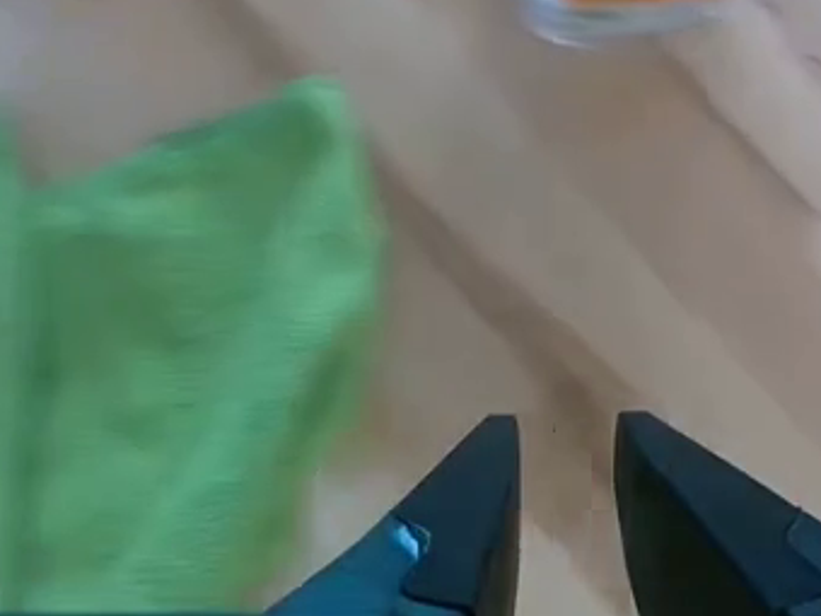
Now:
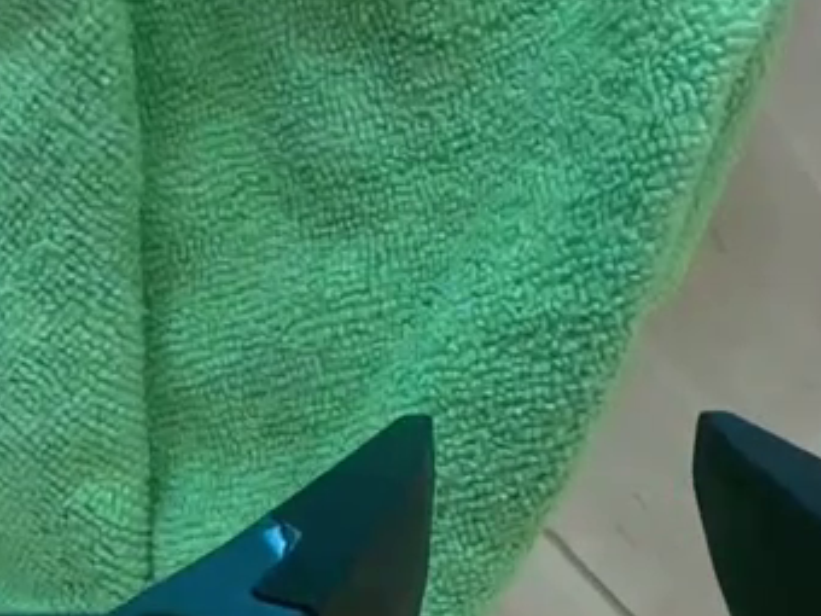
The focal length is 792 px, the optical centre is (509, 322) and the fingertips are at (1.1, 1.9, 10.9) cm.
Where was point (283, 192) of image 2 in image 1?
[112, 427]
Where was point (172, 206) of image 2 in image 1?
[47, 436]
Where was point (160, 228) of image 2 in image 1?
[38, 447]
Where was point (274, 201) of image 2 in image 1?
[106, 432]
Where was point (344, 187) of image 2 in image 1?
[145, 424]
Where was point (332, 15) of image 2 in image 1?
[143, 332]
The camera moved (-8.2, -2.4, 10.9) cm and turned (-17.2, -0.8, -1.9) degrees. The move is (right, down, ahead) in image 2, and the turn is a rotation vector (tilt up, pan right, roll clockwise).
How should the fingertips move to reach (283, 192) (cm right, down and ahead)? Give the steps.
Match in image 1: (112, 427)
Lens distortion: small
Corrected for the turn = (112, 427) rotated by (17.2, 0.8, 1.9) degrees = (123, 174)
Shift in x = 123 − 283 = -160 px
Pixels from centre = 123 − 509 = -386 px
Depth = (focal length × move right − pixels from centre × move ahead) / shift = (792 × (-8.2) − (-386) × 10.9) / (-160) = (-6494.4 − (-4207.4)) / (-160) = -2287 / (-160) = 14.3 cm
Right of the camera = (x − centre x) × depth / focal length = (283 − 509) × 14.3 / 792 = -4.1 cm
Down from the camera = (y − centre y) × depth / focal length = (192 − 322) × 14.3 / 792 = -2.3 cm
Offset = (right, down, depth) − fingertips = (-4.1, -2.3, 14.3) − (1.1, 1.9, 10.9) = (-5.2, -4.2, 3.4) cm
Between the fingers? no
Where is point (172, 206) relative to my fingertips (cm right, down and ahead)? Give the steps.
Match in image 1: (47, 436)
Lens distortion: small
Corrected for the turn = (47, 436) rotated by (17.2, 0.8, 1.9) degrees = (60, 181)
Shift in x = 60 − 172 = -112 px
Pixels from centre = 60 − 509 = -449 px
Depth = (focal length × move right − pixels from centre × move ahead) / shift = (792 × (-8.2) − (-449) × 10.9) / (-112) = (-6494.4 − (-4894.1)) / (-112) = -1600.3 / (-112) = 14.3 cm
Right of the camera = (x − centre x) × depth / focal length = (172 − 509) × 14.3 / 792 = -6.1 cm
Down from the camera = (y − centre y) × depth / focal length = (206 − 322) × 14.3 / 792 = -2.1 cm
Offset = (right, down, depth) − fingertips = (-6.1, -2.1, 14.3) − (1.1, 1.9, 10.9) = (-7.2, -4.0, 3.4) cm
Between the fingers? no
